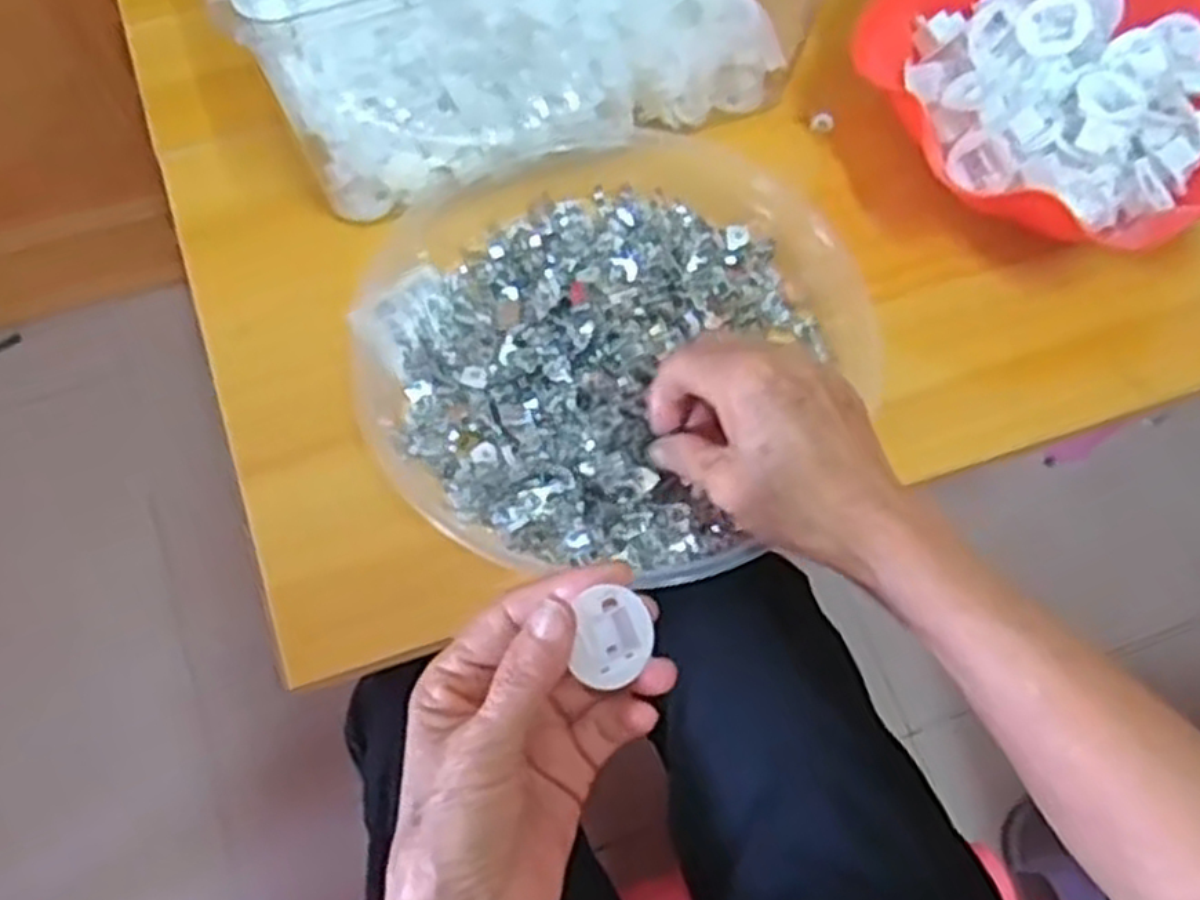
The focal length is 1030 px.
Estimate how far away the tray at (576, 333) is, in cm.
48.8
